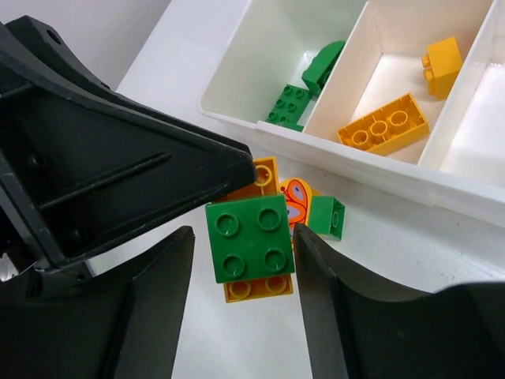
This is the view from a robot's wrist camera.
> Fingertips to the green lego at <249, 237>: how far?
28 mm.
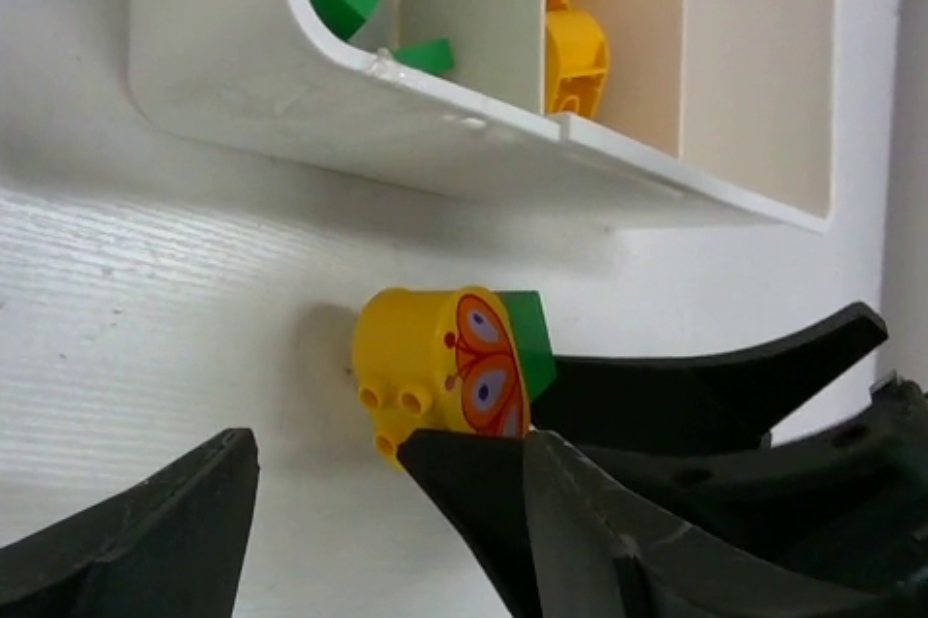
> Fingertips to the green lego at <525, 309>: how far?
104 mm.
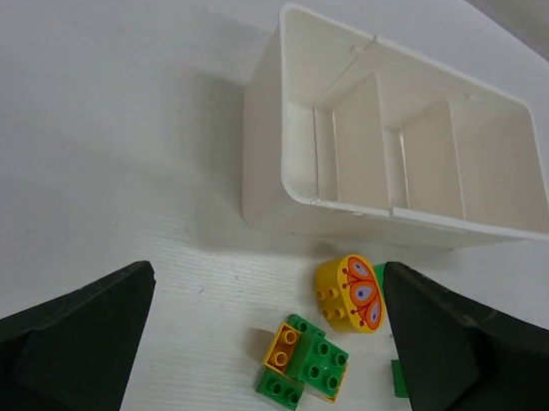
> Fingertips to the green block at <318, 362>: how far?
132 mm.
